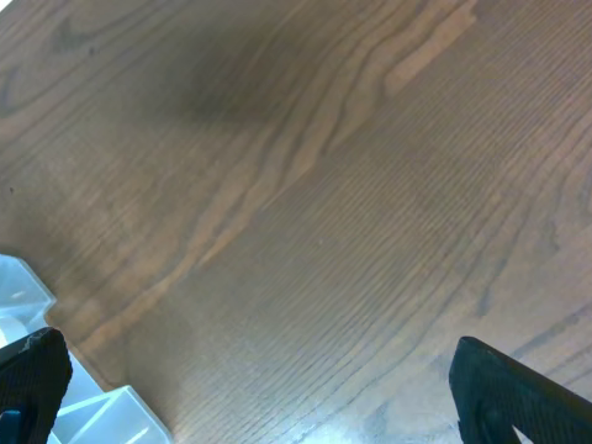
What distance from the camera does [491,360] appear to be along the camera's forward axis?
82mm

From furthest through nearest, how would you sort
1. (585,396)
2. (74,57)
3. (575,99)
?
(74,57), (575,99), (585,396)

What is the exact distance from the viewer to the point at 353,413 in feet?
1.064

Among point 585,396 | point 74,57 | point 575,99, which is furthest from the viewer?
point 74,57

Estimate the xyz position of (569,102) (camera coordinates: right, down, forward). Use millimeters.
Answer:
(219, -96, 345)

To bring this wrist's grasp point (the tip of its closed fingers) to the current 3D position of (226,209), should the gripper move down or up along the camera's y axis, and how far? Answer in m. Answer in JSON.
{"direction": "up", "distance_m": 0.046}

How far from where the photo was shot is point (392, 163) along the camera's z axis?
347 millimetres

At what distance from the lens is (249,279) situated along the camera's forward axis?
0.341m

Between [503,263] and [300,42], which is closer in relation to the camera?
[503,263]

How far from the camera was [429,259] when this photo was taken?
0.336 m

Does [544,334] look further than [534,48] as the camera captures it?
No

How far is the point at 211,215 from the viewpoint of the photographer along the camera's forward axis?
0.350 metres

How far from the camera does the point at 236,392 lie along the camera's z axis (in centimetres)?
33.0

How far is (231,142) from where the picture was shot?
35.7 centimetres

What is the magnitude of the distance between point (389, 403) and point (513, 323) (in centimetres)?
11.5

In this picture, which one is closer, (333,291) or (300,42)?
(333,291)

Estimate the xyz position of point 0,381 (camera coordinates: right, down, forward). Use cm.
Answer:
(-5.6, 3.0, 7.0)

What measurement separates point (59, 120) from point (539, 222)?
435 mm

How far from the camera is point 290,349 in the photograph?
33.3 centimetres

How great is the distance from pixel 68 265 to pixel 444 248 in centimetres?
33.1

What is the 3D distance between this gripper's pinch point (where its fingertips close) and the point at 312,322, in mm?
246

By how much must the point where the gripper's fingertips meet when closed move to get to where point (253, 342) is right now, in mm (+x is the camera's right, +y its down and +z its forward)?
(-26, 67, 240)

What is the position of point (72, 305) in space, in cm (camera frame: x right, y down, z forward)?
(-20.5, 7.6, 34.6)

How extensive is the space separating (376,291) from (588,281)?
15.8 centimetres

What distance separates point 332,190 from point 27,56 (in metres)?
0.337

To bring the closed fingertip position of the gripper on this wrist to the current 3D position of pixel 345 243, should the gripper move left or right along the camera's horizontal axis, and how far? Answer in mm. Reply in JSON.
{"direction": "right", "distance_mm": 51}

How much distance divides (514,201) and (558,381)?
0.456ft
